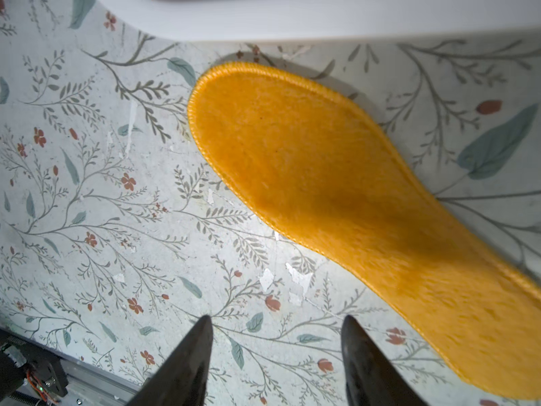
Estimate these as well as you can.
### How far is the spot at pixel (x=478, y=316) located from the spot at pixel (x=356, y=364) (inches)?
3.2 inches.

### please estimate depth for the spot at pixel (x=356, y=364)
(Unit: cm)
7.9 centimeters.

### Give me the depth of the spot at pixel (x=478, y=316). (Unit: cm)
11.2 centimeters.

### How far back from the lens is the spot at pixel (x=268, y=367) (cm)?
19.0 centimeters.

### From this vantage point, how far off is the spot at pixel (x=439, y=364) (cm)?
13.4 centimeters.

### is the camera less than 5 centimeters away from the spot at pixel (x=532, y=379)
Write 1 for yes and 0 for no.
0

